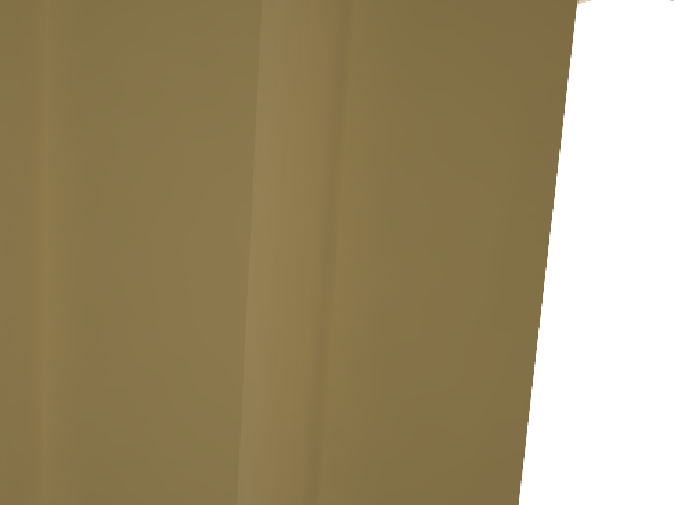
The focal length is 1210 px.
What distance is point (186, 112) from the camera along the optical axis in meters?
1.78

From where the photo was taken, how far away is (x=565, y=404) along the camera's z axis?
15.8m

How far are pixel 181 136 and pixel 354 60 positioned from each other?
1024 millimetres

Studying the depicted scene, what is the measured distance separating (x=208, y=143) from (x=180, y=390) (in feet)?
1.15

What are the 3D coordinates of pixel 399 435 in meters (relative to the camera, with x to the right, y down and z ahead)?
(0.14, 0.41, 2.75)

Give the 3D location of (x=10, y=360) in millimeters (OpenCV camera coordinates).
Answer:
(-451, 142, 1669)

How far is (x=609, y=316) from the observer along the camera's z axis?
31327mm

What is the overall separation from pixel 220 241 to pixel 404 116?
1.04 metres

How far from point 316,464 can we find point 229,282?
3.22ft

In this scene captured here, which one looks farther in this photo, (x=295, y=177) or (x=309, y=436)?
(x=309, y=436)

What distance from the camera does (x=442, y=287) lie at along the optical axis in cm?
273

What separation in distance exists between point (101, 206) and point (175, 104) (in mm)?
176

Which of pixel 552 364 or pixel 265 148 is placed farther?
pixel 552 364

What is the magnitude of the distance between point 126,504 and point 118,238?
1.29 ft

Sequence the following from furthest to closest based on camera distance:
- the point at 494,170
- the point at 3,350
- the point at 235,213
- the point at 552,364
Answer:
the point at 552,364 > the point at 494,170 > the point at 235,213 > the point at 3,350

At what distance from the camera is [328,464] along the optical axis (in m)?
2.77

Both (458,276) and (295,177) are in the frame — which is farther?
(458,276)

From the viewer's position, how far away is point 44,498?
1.81 m

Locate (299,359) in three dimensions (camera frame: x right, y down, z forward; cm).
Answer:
(-7, 20, 231)

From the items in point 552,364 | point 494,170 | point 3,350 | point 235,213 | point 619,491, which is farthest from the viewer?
point 552,364

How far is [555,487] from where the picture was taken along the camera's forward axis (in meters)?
10.7

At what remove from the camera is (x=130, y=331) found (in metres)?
1.80

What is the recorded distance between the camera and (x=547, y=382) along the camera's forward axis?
58.5 ft
